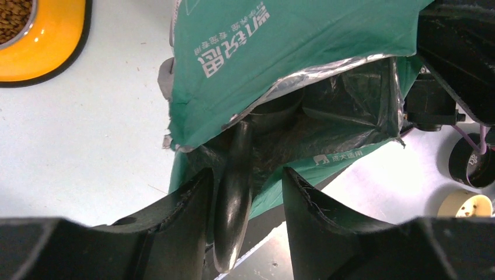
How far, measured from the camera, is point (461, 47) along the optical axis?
0.106m

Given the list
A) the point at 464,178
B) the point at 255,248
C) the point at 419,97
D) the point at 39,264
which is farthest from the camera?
the point at 464,178

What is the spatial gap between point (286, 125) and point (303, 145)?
0.024m

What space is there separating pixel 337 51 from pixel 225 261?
112mm

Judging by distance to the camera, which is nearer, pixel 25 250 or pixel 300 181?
pixel 25 250

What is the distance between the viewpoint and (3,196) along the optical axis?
13.93 inches

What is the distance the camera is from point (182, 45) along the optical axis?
127 mm

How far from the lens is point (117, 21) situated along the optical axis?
349 millimetres

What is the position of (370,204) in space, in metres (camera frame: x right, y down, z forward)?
(0.268, 0.141, 0.551)

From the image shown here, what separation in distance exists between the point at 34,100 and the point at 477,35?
0.455m

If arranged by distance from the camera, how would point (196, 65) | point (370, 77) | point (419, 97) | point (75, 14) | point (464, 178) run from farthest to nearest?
1. point (464, 178)
2. point (419, 97)
3. point (75, 14)
4. point (370, 77)
5. point (196, 65)

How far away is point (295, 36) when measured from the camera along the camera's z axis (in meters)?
0.092

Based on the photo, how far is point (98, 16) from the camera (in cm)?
34.1

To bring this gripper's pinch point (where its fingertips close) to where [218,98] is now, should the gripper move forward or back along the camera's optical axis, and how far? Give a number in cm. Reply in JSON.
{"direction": "back", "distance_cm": 5.1}

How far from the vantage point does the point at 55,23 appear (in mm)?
305

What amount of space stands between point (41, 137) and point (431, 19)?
1.468 feet

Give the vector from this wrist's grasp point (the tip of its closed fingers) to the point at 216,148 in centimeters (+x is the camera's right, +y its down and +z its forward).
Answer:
(-2.1, -1.3, 2.7)

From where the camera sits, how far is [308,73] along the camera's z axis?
0.284ft

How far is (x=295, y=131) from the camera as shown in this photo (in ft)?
0.597

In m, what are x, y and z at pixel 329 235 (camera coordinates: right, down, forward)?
(0.019, 0.023, 0.060)

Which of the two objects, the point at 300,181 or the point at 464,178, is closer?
the point at 300,181

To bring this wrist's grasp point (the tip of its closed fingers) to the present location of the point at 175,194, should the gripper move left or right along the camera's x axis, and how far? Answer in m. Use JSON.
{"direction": "left", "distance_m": 0.028}

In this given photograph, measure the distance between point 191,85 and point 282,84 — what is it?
4.4cm

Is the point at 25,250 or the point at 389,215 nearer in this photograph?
the point at 25,250

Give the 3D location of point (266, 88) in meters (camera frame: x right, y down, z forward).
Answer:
(0.006, -0.019, 0.090)

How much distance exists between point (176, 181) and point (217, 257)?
0.151 ft

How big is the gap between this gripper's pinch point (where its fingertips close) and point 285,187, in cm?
3.0
